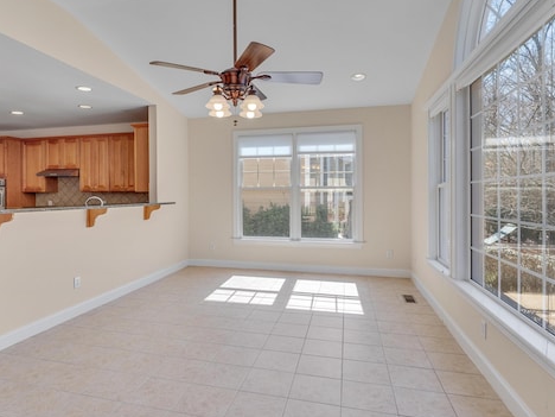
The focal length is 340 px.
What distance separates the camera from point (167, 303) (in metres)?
3.97

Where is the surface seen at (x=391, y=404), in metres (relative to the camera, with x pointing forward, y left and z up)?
(2.22, -0.69, -1.21)

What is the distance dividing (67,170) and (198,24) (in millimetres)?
3599

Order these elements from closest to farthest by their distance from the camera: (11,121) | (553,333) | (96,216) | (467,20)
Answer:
(553,333) → (467,20) → (96,216) → (11,121)

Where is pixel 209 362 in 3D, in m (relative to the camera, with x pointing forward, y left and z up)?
(2.65, 0.54, -1.20)

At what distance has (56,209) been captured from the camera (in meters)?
3.20

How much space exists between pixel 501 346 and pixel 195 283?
143 inches

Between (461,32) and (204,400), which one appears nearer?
(204,400)

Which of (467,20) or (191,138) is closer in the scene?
(467,20)

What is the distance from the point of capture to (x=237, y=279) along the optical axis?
5.09m

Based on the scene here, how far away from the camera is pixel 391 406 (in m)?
2.20

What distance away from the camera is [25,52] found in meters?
2.71

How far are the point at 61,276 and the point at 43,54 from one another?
2.13 m

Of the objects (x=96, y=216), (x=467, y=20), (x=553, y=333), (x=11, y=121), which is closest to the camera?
(x=553, y=333)

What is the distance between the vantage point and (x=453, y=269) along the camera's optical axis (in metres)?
3.25

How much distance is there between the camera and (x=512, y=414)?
85.4 inches

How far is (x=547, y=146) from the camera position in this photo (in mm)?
1988

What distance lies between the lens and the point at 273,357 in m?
2.79

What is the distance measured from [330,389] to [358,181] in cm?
360

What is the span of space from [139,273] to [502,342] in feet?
13.1

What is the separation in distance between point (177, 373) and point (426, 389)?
1718 millimetres

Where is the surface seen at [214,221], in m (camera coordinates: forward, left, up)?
(5.87, 1.13, -0.22)

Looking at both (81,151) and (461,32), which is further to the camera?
(81,151)
